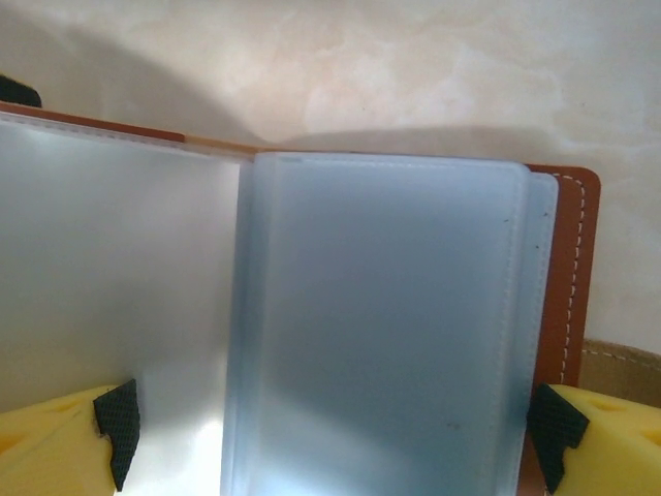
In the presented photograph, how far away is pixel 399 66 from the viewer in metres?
0.10

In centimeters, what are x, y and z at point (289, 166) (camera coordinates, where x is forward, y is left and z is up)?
(9.3, 0.9, 1.9)

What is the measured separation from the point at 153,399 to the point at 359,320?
54mm

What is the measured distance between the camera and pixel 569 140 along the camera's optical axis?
0.323ft

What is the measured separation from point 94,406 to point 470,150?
101 millimetres

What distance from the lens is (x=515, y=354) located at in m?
0.09

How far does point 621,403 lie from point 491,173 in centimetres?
5.1

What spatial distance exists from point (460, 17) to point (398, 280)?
2.67 inches

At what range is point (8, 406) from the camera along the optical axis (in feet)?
0.27

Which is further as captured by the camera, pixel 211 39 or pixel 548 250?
pixel 211 39

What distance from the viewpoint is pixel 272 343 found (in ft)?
0.32

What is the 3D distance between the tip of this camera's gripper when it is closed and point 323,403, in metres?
0.002

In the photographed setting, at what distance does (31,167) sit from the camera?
0.263 feet

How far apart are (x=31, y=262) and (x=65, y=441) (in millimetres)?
36

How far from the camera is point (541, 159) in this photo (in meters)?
0.10

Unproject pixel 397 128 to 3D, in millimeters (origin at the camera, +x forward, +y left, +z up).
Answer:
(103, -17, 31)

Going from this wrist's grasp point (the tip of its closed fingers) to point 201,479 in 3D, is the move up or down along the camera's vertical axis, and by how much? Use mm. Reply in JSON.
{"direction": "down", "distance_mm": 24}

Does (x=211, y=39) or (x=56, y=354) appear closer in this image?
(x=56, y=354)

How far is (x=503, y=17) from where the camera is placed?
98 millimetres

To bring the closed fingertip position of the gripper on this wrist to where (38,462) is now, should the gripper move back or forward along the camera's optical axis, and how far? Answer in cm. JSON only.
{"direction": "back", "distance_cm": 2.9}

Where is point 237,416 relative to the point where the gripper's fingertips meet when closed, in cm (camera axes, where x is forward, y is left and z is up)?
(1.1, 2.5, -0.7)

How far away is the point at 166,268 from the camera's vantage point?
0.313ft

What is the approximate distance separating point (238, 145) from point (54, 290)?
0.06 metres

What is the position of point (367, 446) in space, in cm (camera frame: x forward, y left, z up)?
(9.2, -0.8, -4.4)
